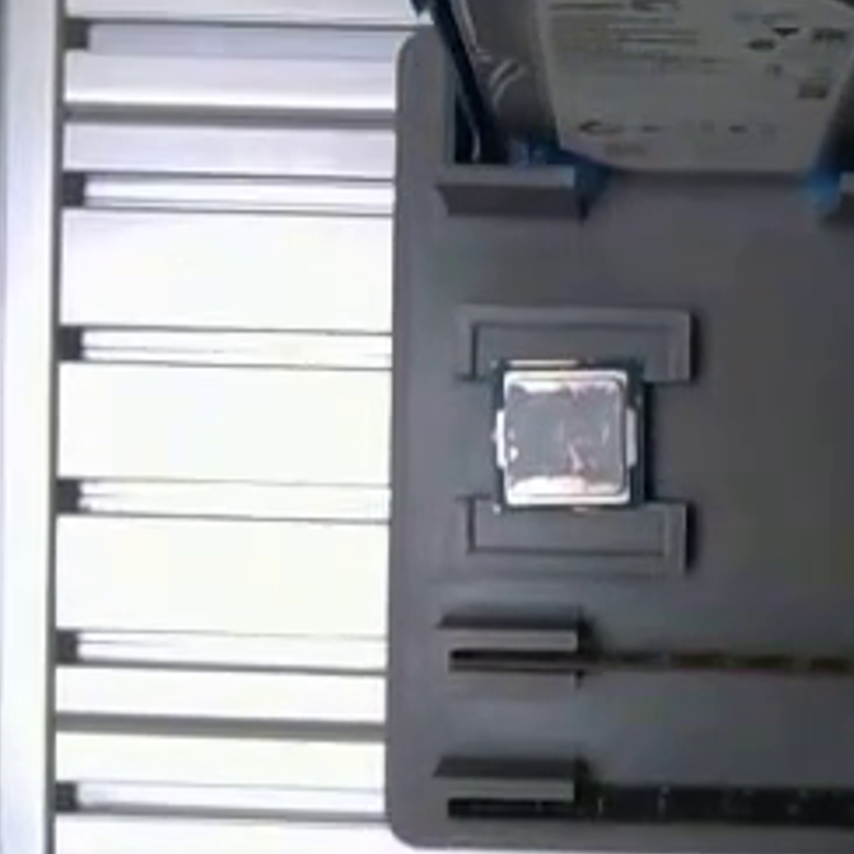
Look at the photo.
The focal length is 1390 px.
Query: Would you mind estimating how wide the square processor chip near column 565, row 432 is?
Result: My estimate is 0.035m.
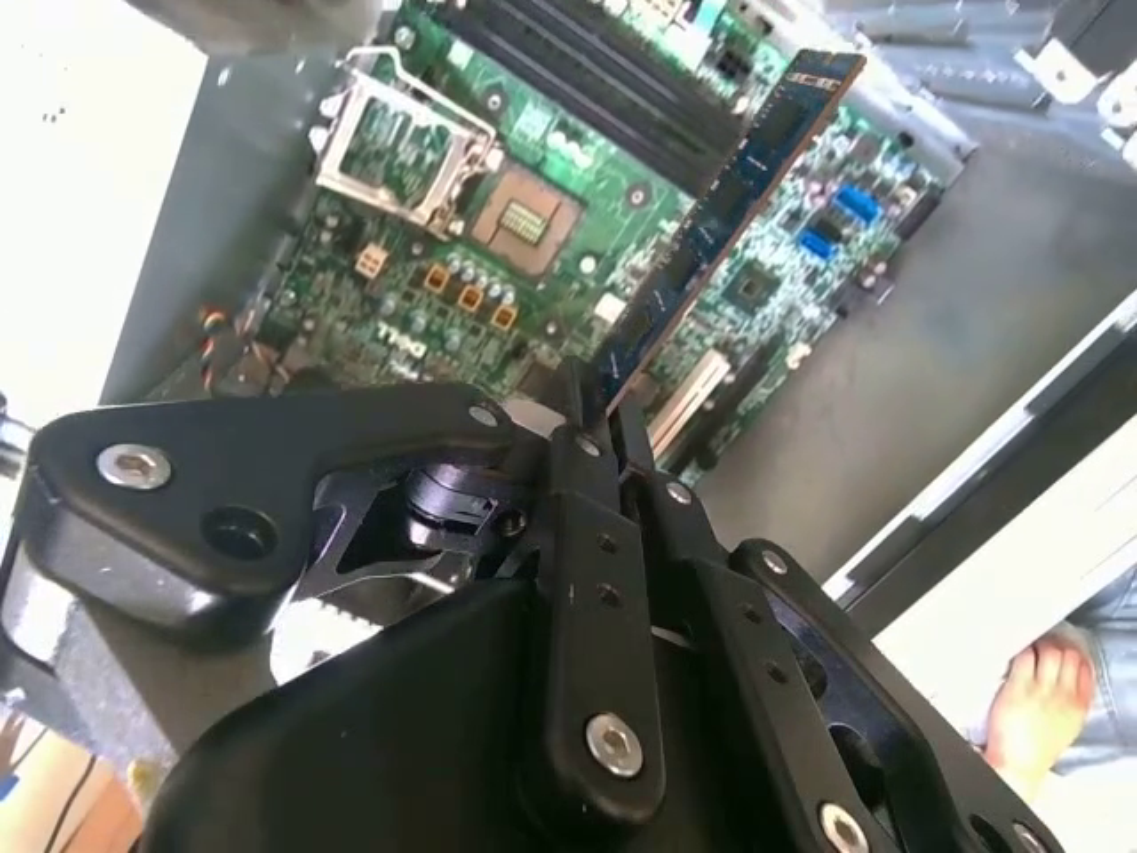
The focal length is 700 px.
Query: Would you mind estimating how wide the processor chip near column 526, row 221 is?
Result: My estimate is 0.040m.
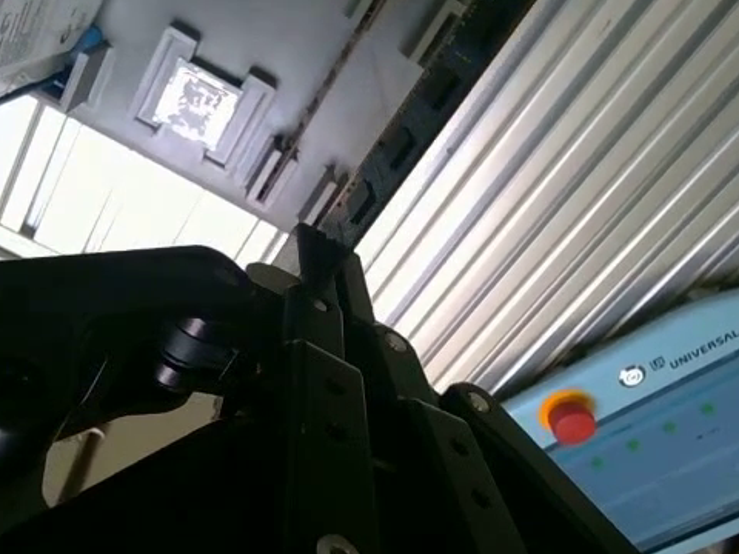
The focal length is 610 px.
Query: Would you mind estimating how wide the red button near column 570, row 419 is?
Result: My estimate is 0.028m.
